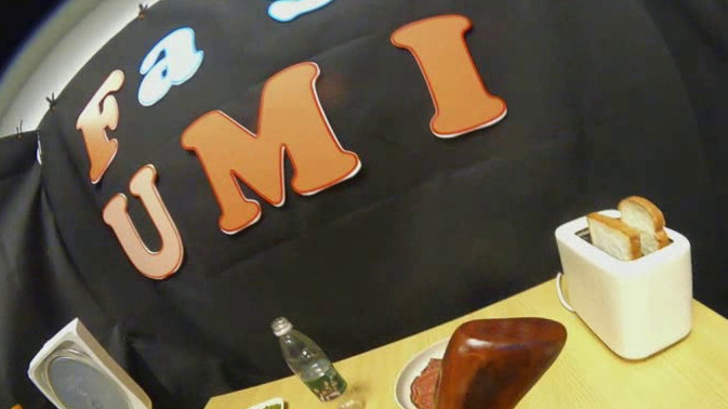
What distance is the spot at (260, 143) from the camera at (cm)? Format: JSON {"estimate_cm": 73.8}
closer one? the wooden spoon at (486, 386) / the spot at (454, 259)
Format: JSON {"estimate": "wooden spoon at (486, 386)"}
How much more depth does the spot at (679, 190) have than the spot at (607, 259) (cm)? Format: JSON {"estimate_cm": 26.5}
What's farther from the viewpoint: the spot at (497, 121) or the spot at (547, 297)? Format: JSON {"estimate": "spot at (497, 121)"}
